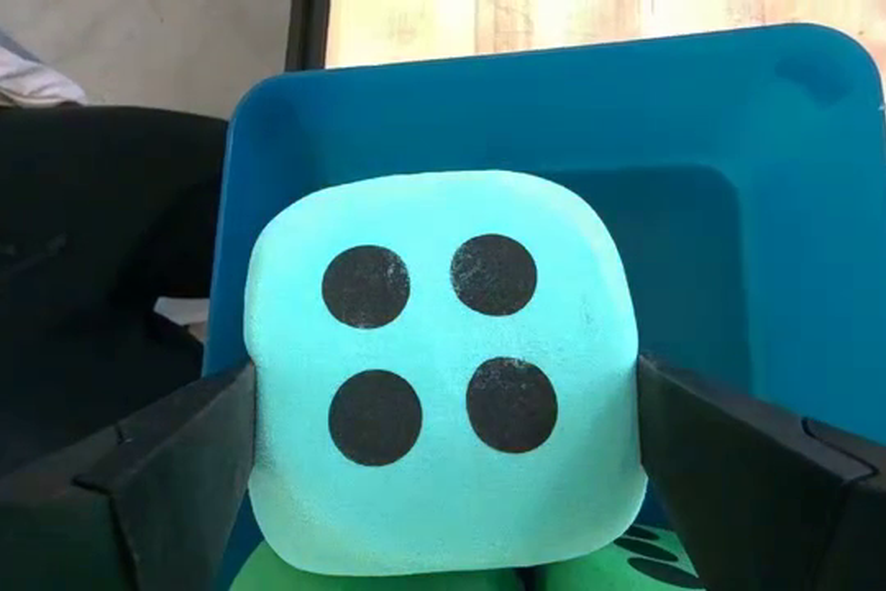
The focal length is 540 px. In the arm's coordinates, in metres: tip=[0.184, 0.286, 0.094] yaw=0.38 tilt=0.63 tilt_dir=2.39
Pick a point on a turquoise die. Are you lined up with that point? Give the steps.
Turquoise die: pixel (442, 325)
Spot straight below the gripper: (455, 383)
Offset right in the picture ≈ 0.000 m
Offset up in the picture ≈ 0.011 m
Picture right, in the arm's axes = (cos(yaw), sin(yaw)) = (cos(0.38), sin(0.38)) = (0.929, 0.371)
Picture up, in the arm's axes = (-sin(yaw), cos(yaw)) = (-0.371, 0.929)
Move = offset right × picture right + offset up × picture up = 0.000 × (0.929, 0.371) + 0.011 × (-0.371, 0.929) = (-0.004, 0.010) m
Target = tip + move = (0.184, 0.286) + (-0.004, 0.010) = (0.180, 0.296) m
Length of the move = √((-0.004)² + 0.010²) = 0.011 m
Lined up (within 0.02 m)? 0.011 < 0.02, so yes
